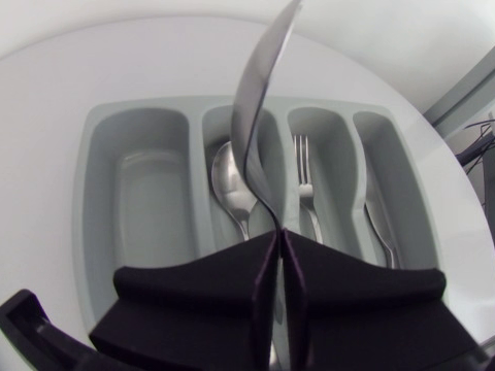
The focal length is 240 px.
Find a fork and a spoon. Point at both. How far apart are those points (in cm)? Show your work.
Fork: pixel (300, 139), depth ~ 21.7 cm
Spoon: pixel (236, 199), depth ~ 18.3 cm
Gap in the image plane ~ 7.5 cm
Depth gap = 21.7 - 18.3 = 3.4 cm
Total distance = sqrt(gap in the image plane**2 + depth gap**2) = sqrt(7.5**2 + 3.4**2) = 8.2 cm
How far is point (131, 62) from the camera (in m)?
0.225
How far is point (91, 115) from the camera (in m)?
0.126
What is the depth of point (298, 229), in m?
0.179
